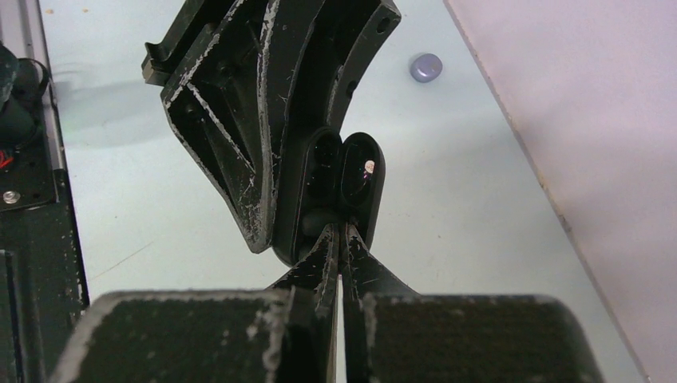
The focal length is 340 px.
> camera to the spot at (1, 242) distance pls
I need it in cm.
36.7 cm.
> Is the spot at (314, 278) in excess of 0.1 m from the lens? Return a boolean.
False
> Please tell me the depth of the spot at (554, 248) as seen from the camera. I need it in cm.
58.4 cm.
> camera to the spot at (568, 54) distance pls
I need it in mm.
551 mm.
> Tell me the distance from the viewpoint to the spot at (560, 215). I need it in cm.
61.6 cm.
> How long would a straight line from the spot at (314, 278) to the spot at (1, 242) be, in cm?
45.7 cm.
